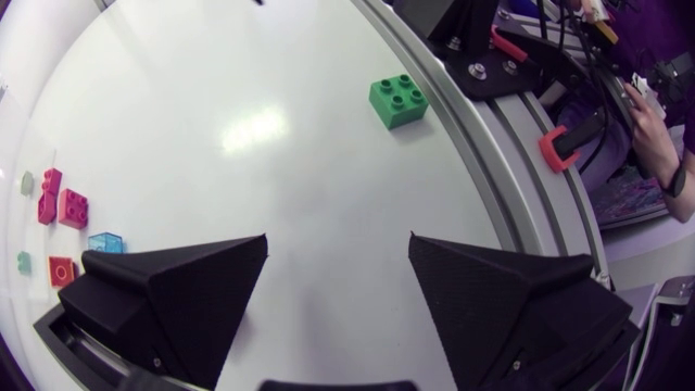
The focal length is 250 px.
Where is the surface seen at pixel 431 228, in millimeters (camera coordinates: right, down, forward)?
(61, 33, 148)

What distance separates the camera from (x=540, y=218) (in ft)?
0.36

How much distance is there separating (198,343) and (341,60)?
0.22 m

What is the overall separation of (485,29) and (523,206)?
132 mm

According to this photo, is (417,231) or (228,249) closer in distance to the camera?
(228,249)

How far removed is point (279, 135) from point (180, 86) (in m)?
0.13

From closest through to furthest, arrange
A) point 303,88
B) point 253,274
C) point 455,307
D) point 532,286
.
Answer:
point 532,286 → point 455,307 → point 253,274 → point 303,88

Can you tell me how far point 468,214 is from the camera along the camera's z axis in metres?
0.15

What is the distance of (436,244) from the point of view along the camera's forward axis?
0.277 feet

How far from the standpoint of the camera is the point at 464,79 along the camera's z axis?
0.14 m

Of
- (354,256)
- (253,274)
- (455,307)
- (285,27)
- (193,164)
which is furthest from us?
(285,27)

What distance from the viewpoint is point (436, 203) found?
0.15m

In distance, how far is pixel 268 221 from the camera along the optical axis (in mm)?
150

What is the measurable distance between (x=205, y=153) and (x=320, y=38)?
15.3 cm

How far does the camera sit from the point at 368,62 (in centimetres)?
20.2

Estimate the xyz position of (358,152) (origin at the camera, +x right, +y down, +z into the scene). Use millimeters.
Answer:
(15, -17, 168)

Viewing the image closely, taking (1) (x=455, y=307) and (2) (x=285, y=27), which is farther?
(2) (x=285, y=27)

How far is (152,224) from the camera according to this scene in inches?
5.80

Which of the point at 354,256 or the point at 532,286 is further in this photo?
the point at 354,256

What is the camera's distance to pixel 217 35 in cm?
22.7

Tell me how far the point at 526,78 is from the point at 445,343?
0.19 m

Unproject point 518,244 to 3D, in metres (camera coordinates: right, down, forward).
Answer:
(0.119, 0.045, 0.126)

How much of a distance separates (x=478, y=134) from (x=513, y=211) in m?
0.05
